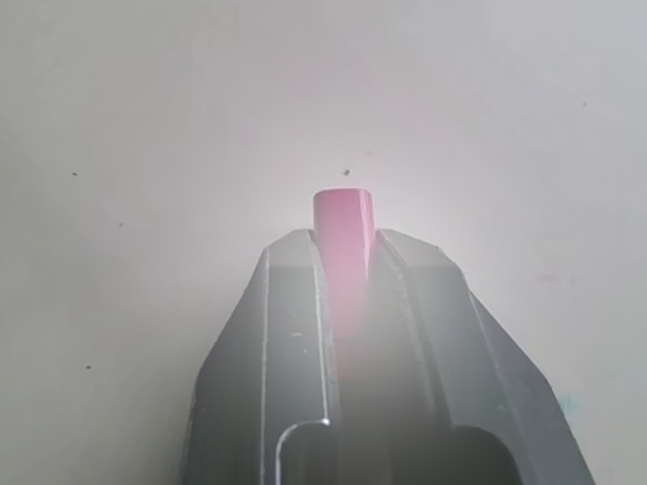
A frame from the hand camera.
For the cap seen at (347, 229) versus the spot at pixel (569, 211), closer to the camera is the cap seen at (347, 229).
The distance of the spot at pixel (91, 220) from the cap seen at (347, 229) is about 5.3 cm.
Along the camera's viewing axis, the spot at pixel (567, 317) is 10.7 cm out.
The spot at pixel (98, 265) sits 10.8 cm from the camera.
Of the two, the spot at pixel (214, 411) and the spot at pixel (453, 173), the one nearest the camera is the spot at pixel (214, 411).
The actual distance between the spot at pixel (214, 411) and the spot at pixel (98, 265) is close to 5.6 cm.
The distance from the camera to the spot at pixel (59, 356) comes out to 10.0 cm.
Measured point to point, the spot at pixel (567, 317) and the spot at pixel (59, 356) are 8.8 cm apart.
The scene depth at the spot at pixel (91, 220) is 11.2 cm.
